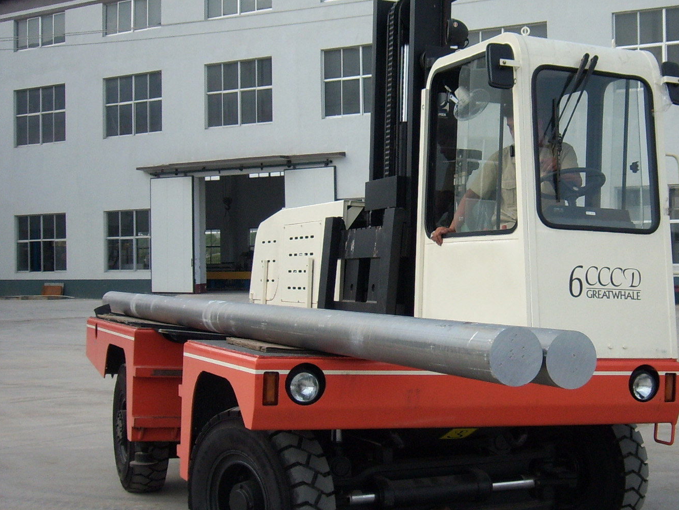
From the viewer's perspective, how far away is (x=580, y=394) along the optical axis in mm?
4271

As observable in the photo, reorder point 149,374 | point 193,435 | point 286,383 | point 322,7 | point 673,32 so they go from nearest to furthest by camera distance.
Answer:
point 286,383 → point 193,435 → point 149,374 → point 673,32 → point 322,7

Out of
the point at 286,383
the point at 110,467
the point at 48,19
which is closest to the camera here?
the point at 286,383

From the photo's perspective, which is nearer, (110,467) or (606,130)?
(606,130)

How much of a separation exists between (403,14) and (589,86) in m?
1.44

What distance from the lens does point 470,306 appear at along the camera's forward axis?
4498 mm

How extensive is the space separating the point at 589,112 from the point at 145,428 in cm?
340

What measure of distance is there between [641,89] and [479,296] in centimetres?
134

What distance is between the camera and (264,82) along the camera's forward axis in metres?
32.9

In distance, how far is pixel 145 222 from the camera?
35581mm

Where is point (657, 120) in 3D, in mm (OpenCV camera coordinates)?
(1564, -661, 4752)

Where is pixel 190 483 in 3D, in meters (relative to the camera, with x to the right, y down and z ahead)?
(-0.73, 1.12, 4.77)

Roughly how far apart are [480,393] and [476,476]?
2.08ft

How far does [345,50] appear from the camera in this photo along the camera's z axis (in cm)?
3110

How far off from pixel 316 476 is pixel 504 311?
111 cm

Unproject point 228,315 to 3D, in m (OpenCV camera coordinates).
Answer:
(-0.56, 0.31, 4.95)

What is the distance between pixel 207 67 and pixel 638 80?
30.2 m

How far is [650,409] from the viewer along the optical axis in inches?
173

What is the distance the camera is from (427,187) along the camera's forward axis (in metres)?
4.83

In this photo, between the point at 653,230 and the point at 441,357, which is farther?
the point at 653,230

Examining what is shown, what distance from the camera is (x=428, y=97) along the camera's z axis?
4.89 m

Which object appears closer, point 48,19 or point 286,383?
point 286,383

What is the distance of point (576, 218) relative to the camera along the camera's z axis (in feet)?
14.5
